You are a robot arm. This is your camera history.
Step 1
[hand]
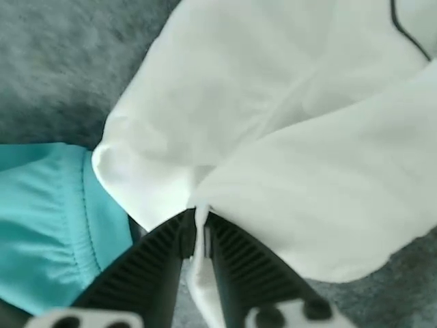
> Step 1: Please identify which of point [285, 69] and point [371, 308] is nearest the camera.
point [285, 69]
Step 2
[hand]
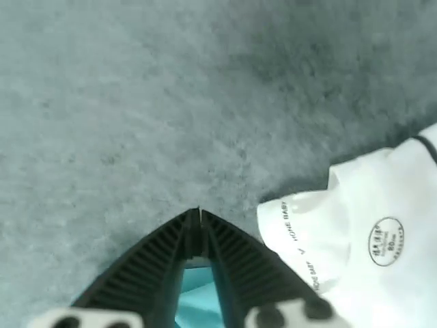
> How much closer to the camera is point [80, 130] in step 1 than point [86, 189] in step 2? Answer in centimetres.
12.9
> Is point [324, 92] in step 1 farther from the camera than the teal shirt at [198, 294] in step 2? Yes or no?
No.
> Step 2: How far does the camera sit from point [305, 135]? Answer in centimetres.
21.6
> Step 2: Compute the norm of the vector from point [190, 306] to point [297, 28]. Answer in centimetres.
20.3
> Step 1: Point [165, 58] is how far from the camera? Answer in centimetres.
12.3
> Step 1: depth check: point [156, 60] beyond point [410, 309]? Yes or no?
No.
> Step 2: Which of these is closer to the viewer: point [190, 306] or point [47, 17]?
point [190, 306]
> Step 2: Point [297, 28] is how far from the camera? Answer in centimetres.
21.0
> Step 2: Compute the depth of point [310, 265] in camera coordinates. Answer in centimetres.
19.9
